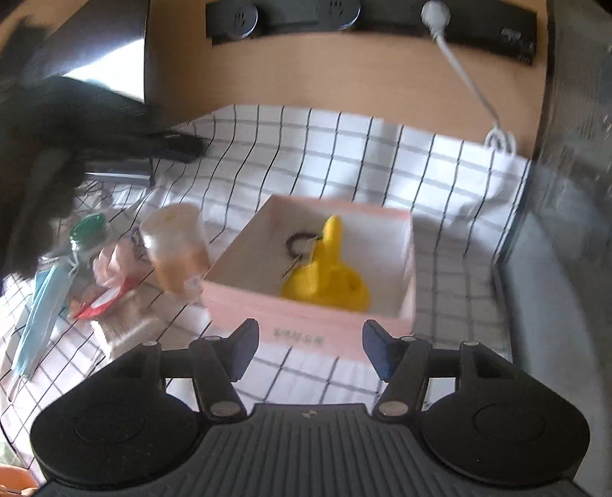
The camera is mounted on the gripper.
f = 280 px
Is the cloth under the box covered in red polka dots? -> No, the cloth is white with a grid of dark lines.
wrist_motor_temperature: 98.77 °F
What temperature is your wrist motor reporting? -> 98.77 °F
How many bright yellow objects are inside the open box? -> There is one bright yellow object in the box.
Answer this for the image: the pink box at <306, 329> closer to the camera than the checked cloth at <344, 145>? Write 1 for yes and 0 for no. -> 1
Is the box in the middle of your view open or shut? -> Open at the top
